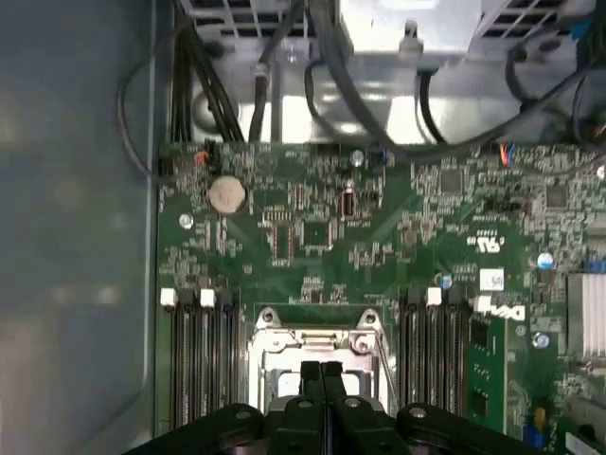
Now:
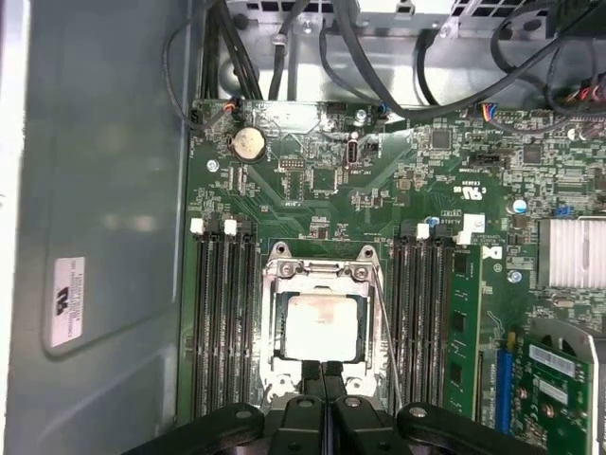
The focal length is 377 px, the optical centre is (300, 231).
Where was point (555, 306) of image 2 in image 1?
[589, 374]
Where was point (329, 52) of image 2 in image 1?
[318, 87]
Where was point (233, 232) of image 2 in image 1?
[211, 303]
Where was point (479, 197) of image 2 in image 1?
[497, 249]
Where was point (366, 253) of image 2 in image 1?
[368, 318]
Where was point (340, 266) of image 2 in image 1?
[338, 337]
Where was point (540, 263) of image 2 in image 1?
[569, 324]
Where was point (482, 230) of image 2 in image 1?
[501, 287]
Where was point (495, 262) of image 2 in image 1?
[518, 323]
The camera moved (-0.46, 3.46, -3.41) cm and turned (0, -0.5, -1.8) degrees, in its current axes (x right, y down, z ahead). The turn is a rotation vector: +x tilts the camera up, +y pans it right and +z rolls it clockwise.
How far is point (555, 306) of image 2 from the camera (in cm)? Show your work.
Match in image 1: (589, 374)
Lens distortion: small
With the camera's turn undone = (589, 374) rotated by (0, 0.5, 1.8) degrees = (590, 384)
Parallax in y = 384 - 306 = 78 px
Pixels from centre = 384 - 231 = 153 px
Depth = (focal length * move down - pixels from centre * move ahead) / parallax = (377 * 3.46 - 153 * (-3.41)) / 78 = (1304.42 - (-521.73)) / 78 = 1826.15 / 78 = 23.4 cm
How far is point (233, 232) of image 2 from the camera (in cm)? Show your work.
Match in image 1: (211, 303)
Lens distortion: small
With the camera's turn undone = (211, 303) rotated by (0, 0.5, 1.8) degrees = (212, 300)
Parallax in y = 300 - 232 = 68 px
Pixels from centre = 300 - 231 = 69 px
Depth = (focal length * move down - pixels from centre * move ahead) / parallax = (377 * 3.46 - 69 * (-3.41)) / 68 = (1304.42 - (-235.29)) / 68 = 1539.71 / 68 = 22.6 cm
